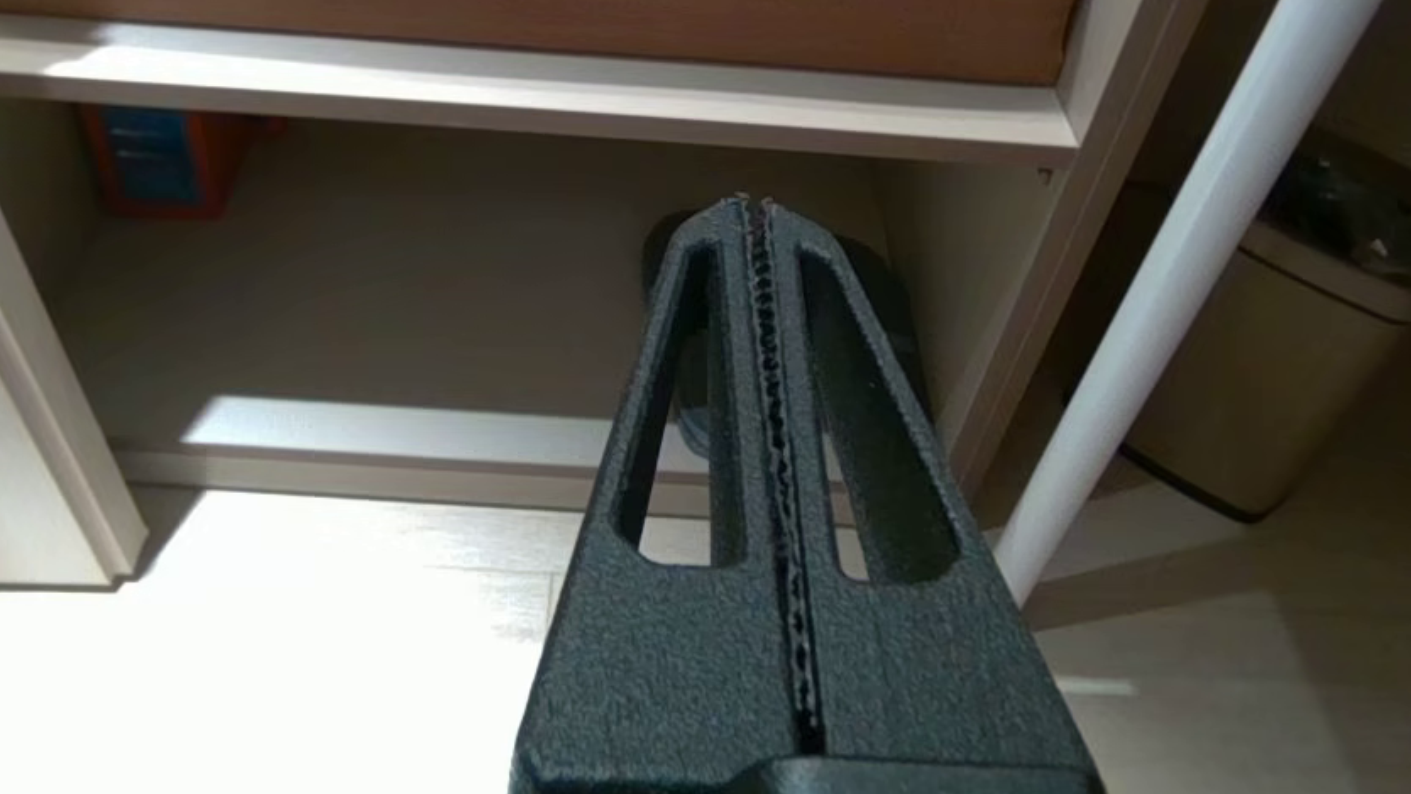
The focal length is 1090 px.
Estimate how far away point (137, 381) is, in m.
0.940
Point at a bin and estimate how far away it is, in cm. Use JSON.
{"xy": [1357, 244], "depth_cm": 79.1}
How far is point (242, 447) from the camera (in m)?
0.908
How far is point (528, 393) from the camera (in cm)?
96.3
